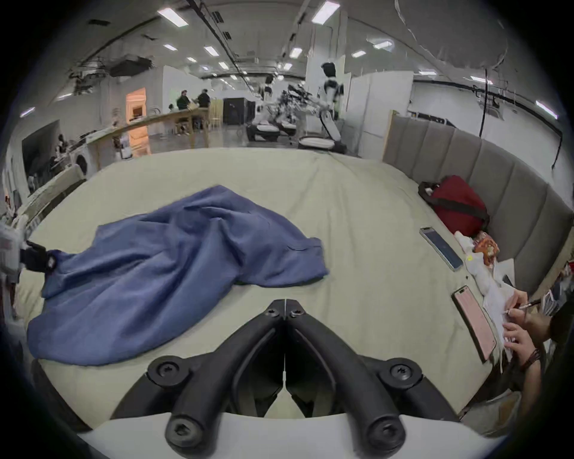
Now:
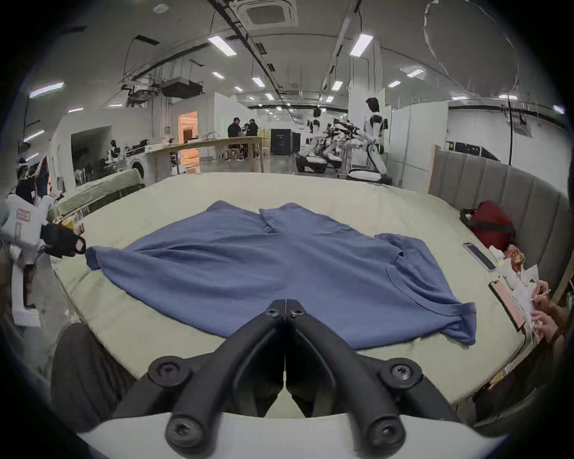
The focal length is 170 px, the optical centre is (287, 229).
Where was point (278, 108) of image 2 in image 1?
[233, 76]
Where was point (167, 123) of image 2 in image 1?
[114, 104]
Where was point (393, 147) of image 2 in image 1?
[350, 114]
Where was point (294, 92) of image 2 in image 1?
[250, 60]
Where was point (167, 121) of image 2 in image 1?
[114, 102]
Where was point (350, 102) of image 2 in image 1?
[308, 69]
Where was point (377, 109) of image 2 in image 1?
[332, 75]
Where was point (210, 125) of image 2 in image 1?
[158, 100]
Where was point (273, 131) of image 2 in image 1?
[225, 101]
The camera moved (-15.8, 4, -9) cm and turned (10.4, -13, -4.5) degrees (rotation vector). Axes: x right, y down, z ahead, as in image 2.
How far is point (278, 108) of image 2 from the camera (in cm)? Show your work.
Match in image 1: (233, 76)
Lens distortion: too large to triangulate
Estimated depth ≈ 652.9 cm
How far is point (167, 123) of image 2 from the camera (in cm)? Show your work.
Match in image 1: (114, 104)
Lens distortion: too large to triangulate
Estimated depth ≈ 521.9 cm
